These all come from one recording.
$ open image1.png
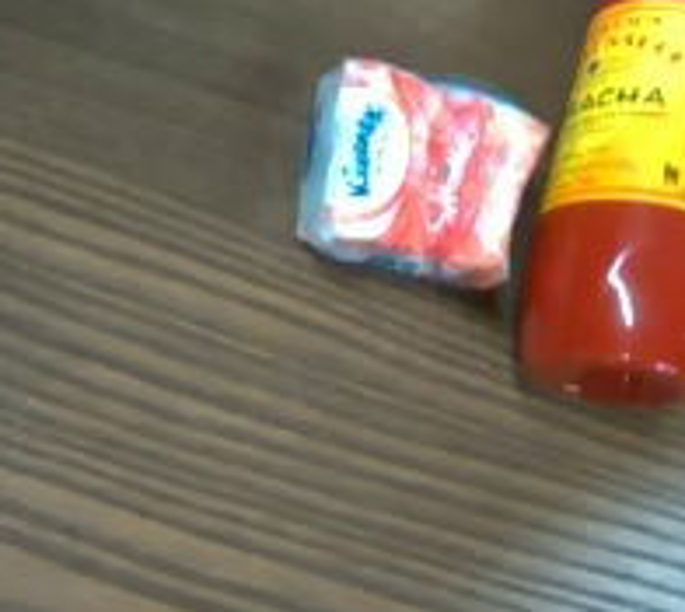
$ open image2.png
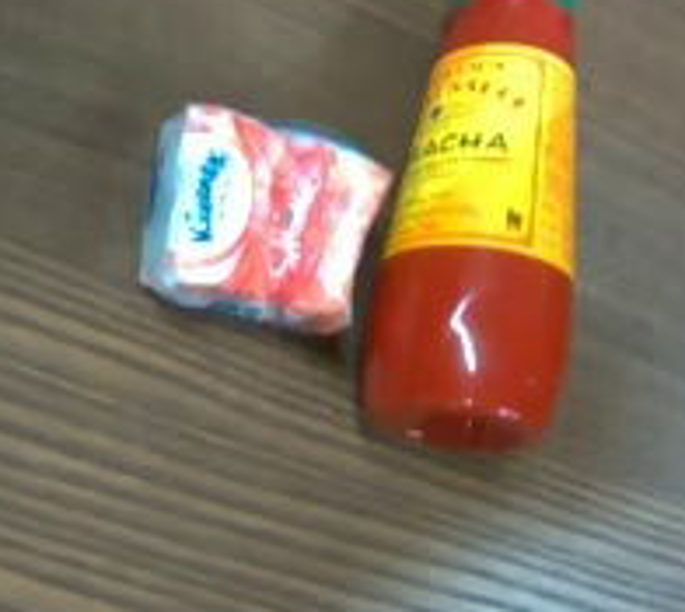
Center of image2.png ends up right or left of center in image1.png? Right
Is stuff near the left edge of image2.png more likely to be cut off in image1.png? No
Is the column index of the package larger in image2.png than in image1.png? No
